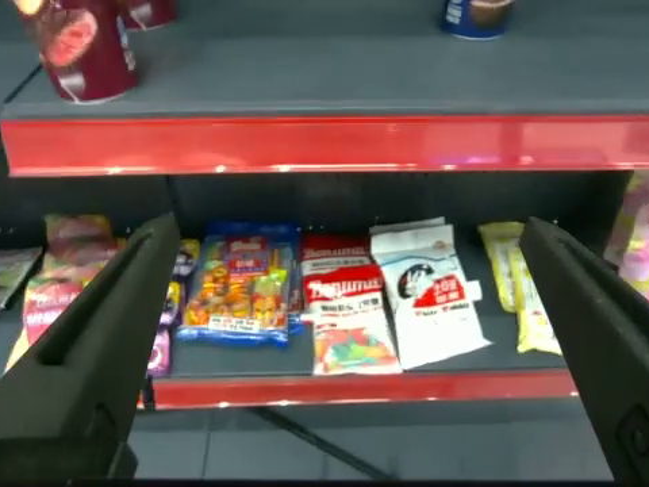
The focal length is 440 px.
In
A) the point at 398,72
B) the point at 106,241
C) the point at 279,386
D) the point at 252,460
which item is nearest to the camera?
the point at 398,72

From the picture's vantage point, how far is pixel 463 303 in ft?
2.17

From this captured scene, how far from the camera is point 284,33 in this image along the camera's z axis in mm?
433

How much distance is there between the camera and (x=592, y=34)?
1.403 ft

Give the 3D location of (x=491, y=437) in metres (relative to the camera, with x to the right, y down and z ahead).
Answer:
(0.359, 0.419, 0.947)

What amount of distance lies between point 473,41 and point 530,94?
10.9 centimetres

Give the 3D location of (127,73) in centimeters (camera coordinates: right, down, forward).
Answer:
(-15.0, -12.9, 33.5)

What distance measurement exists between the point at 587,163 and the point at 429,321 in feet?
1.18

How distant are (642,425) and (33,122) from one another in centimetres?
37.7

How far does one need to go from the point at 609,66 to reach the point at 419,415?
800mm

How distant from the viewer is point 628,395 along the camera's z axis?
0.08 meters

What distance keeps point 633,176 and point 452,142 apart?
0.54 meters

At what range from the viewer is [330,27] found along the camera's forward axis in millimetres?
441

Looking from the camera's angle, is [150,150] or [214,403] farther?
[214,403]

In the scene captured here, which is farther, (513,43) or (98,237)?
(98,237)

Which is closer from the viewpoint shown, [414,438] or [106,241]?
[106,241]

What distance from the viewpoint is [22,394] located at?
69mm

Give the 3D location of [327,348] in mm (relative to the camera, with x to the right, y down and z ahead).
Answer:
(4, 150, 630)

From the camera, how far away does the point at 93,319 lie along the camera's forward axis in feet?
0.28

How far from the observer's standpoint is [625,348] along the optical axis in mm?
83

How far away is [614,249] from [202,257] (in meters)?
0.69

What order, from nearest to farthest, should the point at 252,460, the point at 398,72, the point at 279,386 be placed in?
the point at 398,72, the point at 279,386, the point at 252,460

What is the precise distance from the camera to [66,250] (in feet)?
2.47
